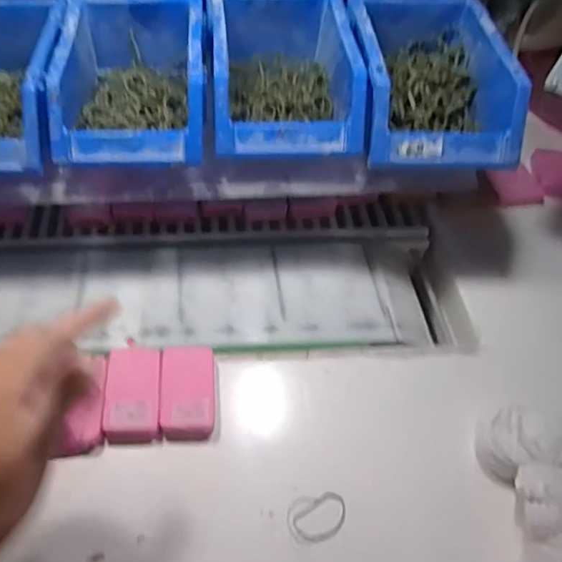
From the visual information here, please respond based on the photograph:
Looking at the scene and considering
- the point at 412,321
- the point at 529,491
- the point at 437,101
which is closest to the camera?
the point at 529,491

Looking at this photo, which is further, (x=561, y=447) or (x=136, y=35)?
(x=136, y=35)

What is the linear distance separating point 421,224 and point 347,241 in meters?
0.09

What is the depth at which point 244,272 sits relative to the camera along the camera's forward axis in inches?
19.88

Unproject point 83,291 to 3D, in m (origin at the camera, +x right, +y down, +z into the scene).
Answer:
(-0.190, 0.009, 0.465)

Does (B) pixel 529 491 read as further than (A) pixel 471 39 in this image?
No

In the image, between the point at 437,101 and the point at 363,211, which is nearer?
the point at 437,101

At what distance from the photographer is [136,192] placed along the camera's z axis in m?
0.42

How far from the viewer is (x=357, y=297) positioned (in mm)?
500

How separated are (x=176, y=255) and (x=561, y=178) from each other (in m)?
0.45

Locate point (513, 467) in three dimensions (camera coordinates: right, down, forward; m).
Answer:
(0.168, 0.136, 0.413)

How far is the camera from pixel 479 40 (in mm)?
475

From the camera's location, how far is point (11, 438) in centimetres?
22.6

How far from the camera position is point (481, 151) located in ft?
1.44

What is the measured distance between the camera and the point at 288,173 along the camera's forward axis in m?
0.44

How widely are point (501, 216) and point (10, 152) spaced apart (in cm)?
50.8

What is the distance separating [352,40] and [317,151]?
0.340ft

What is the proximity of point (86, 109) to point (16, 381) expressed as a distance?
285 mm

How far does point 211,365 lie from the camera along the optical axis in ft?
1.42

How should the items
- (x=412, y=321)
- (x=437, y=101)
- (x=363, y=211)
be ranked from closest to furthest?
(x=437, y=101) < (x=412, y=321) < (x=363, y=211)

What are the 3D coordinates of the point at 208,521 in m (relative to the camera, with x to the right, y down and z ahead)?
(-0.055, 0.176, 0.379)

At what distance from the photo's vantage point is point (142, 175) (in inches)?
17.07

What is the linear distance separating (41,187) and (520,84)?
0.40 meters
